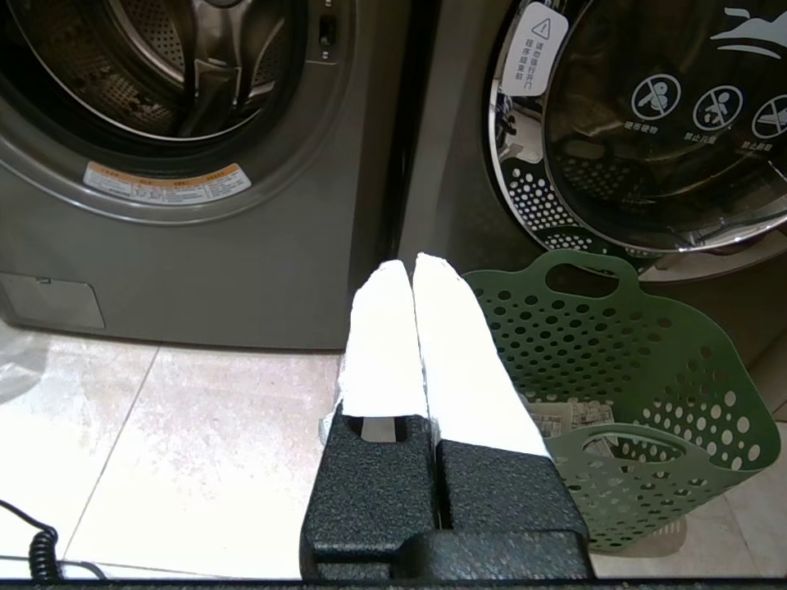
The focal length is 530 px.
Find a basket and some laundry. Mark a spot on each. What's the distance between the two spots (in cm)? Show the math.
Basket: pixel (627, 385), depth ≈ 87.8 cm
Laundry: pixel (561, 418), depth ≈ 88.6 cm
Offset in the image plane ≈ 12.1 cm
Depth offset = 88.6 - 87.8 = 0.8 cm
Total distance = sqrt(offset in the image plane^2 + depth offset^2) = sqrt(12.1^2 + 0.8^2) = 12.1 cm
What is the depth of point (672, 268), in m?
0.779
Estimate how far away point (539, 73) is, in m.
0.614
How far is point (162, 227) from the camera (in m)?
0.807
